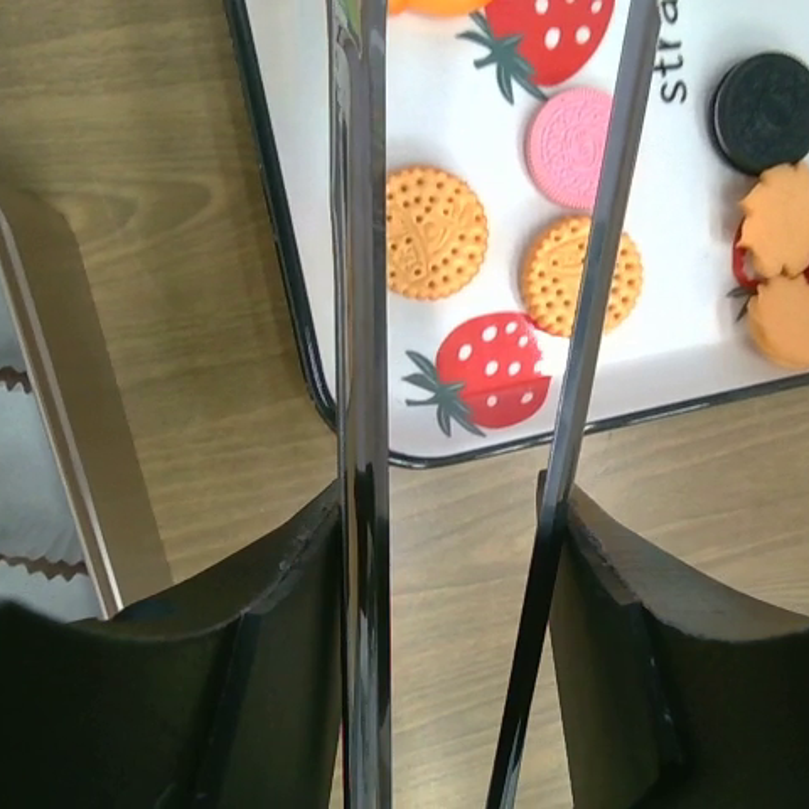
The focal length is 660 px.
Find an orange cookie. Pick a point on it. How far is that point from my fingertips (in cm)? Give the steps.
Where the fingertips would meet: pixel (451, 487), depth ≈ 14.9 cm
Orange cookie: pixel (437, 223), depth ≈ 24.0 cm
Ahead = object depth − fingertip depth = 24.0 − 14.9 = 9.1 cm
Right of the fingertips ≈ -0.6 cm
Down from the fingertips ≈ -8.6 cm
Distance = √(ahead² + right² + down²) = √(9.1² + (-0.6)² + (-8.6)²) = 12.5 cm
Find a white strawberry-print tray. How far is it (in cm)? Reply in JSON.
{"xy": [683, 354], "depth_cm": 28.0}
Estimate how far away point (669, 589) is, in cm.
8.3
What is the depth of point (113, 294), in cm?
23.4
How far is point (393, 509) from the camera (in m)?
0.27
